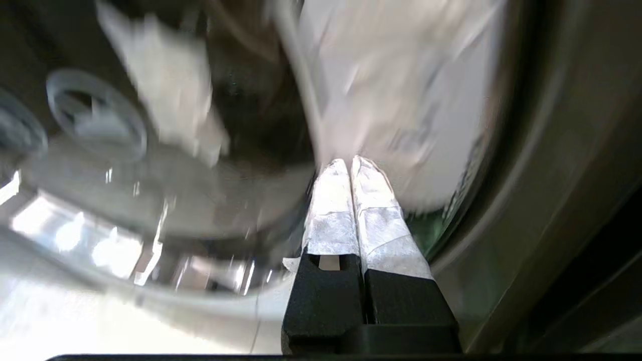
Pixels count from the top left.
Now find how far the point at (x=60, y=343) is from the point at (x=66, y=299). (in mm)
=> about 110 mm
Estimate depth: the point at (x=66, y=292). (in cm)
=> about 79.3 cm
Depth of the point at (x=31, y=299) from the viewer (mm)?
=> about 791 mm
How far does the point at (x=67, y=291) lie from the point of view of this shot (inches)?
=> about 31.3 in
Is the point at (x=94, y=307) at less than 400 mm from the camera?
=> no
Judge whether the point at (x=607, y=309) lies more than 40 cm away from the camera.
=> no
